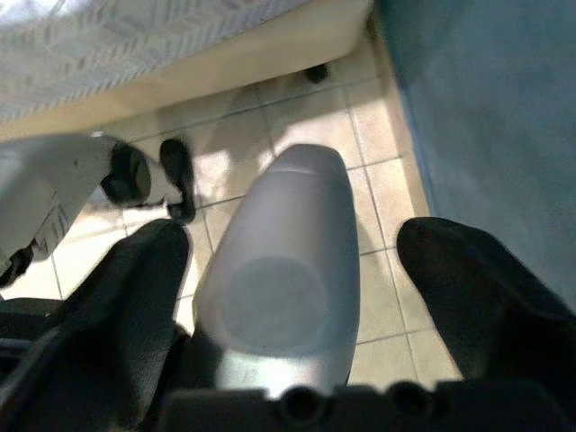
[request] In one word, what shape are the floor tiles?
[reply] Square
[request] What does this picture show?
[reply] A robot's wrist camera looks down past dark gripper fingers and a rounded grey part at a beige tiled floor, with a patterned fabric surface at the upper left and a blue surface on the right.
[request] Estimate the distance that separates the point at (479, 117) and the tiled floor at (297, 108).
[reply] 39.3 centimeters
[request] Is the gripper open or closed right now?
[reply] The gripper is open, with a wide gap between its two dark fingers.
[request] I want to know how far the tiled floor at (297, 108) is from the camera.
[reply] 80.3 centimeters
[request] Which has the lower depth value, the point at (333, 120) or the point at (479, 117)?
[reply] the point at (479, 117)
